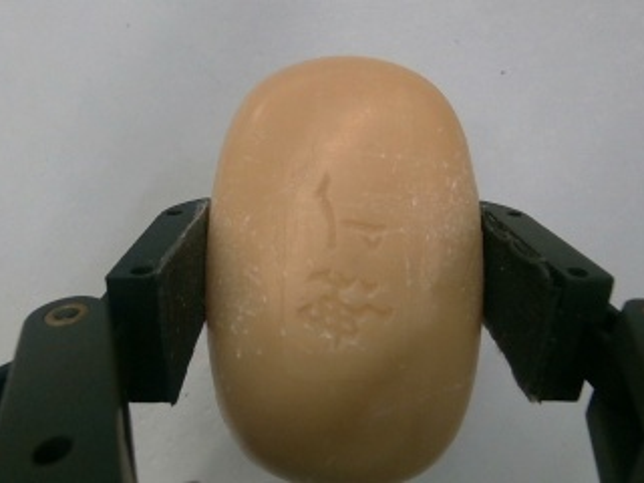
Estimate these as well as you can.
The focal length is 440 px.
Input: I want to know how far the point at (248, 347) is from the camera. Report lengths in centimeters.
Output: 8.4 centimeters
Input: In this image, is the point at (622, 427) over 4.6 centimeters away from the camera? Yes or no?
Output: yes
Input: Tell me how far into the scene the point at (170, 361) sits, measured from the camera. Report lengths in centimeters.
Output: 7.7 centimeters
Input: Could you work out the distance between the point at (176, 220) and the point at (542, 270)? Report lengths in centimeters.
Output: 7.2 centimeters
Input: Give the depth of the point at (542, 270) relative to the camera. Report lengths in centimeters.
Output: 7.7 centimeters
